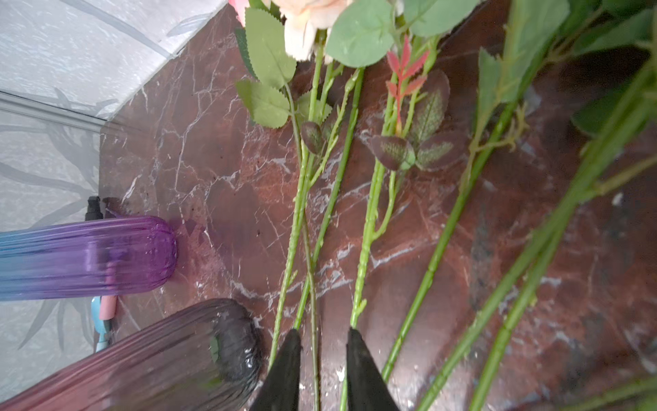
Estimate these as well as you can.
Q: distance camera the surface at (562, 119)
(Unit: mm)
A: 123
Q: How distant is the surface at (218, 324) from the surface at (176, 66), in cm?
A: 38.1
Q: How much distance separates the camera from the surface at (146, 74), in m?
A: 0.457
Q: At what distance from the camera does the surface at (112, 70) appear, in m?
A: 0.467
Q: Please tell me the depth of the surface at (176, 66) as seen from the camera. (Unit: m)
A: 0.378
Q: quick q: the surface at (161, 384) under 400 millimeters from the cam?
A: yes
